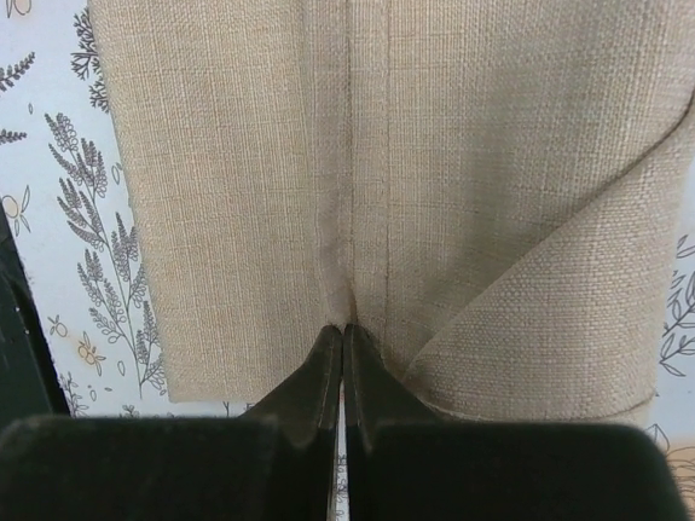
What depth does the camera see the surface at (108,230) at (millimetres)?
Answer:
173
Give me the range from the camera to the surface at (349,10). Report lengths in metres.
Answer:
0.119
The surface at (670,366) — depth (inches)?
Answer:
5.1
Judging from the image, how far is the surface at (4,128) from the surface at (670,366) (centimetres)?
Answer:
23.3
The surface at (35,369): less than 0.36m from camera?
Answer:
yes
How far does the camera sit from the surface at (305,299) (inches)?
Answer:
5.9
